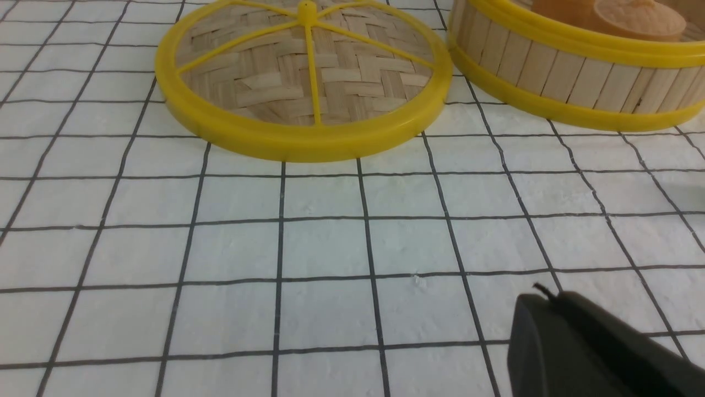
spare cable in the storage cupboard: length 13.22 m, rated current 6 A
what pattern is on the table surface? grid of dark lines on white
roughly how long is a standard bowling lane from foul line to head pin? It's about 18.3 m (60 ft) from the foul line to the head pin.
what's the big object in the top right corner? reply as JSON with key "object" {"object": "basket"}
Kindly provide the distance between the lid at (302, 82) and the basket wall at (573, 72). 18.2 cm
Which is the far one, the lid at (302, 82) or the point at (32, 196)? The lid at (302, 82)
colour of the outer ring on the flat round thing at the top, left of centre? yellow
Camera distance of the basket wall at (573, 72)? 33.8 cm
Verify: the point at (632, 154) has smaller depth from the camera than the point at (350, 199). No
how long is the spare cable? 13.22 m
